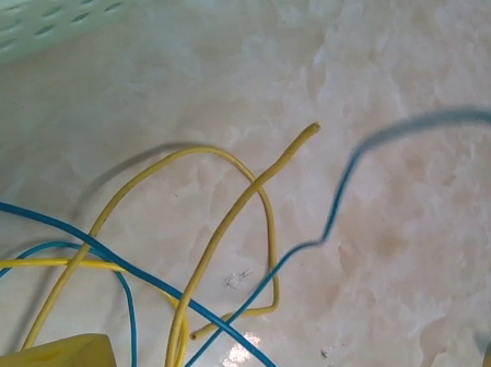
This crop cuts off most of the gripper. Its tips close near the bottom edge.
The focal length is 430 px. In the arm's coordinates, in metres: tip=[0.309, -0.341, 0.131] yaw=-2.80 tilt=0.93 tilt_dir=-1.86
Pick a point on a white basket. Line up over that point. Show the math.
White basket: at (22, 1)
Where the gripper would land: (131, 334)
Error right in the image ≈ -0.061 m
Error up in the image ≈ 0.080 m
Image right, in the arm's axes = (cos(yaw), sin(yaw)) = (cos(-2.80), sin(-2.80)) = (-0.942, -0.335)
Image up, in the arm's axes = (-sin(yaw), cos(yaw)) = (0.335, -0.942)
Move = error right * image right + error up * image up = -0.061 * (-0.942, -0.335) + 0.080 * (0.335, -0.942) = (0.084, -0.055) m
Target = tip + move = (0.309, -0.341) + (0.084, -0.055) = (0.393, -0.396) m
Distance to move = sqrt(0.084^2 + (-0.055)^2) = 0.100 m
Lined up already (within 0.02 m)? 0.100 >= 0.02, so no
